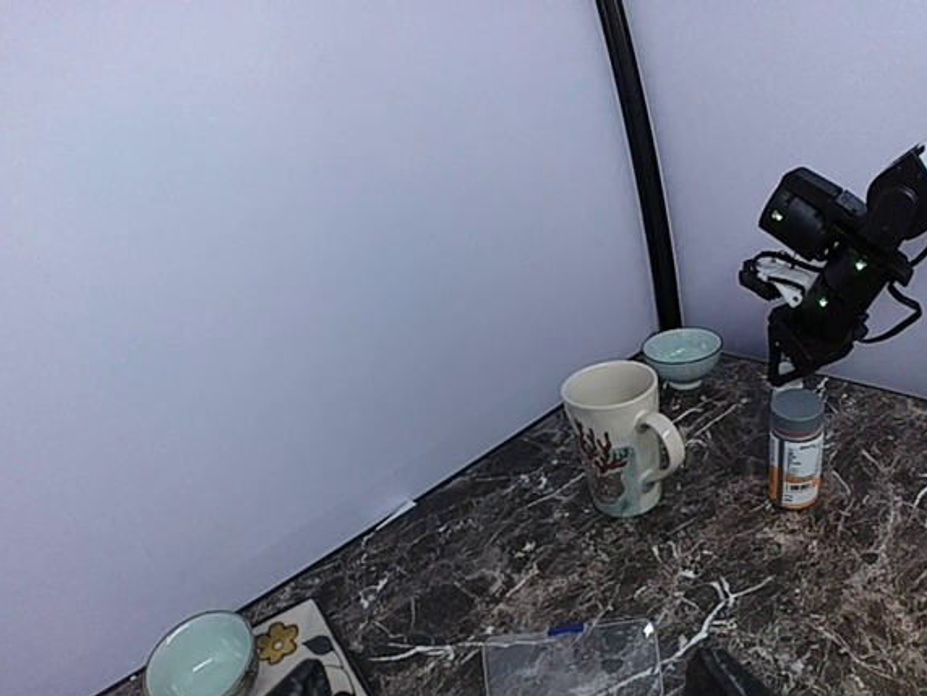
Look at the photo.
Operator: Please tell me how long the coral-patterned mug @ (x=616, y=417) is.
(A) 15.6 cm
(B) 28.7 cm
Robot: (A)
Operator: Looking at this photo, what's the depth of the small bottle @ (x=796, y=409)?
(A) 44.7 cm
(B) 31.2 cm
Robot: (A)
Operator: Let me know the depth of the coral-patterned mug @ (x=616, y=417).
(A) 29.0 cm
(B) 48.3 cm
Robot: (B)
